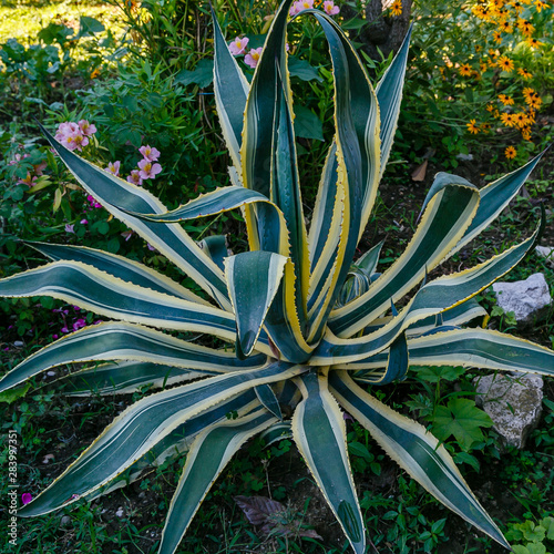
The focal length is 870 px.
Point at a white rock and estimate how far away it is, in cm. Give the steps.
Position in the image: (511, 403)
Opposite edges: (498, 373), (524, 443)
Size in the image = sqrt((524 - 498)^2 + (443 - 373)^2) = 75 px
Actual size: about 18.0 cm
Distance = focal length * actual size / size in the image = 870 * 18.0 / 75 = 208.8 cm
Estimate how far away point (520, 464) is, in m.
2.024
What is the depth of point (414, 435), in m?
1.829
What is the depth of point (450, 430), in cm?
196.2
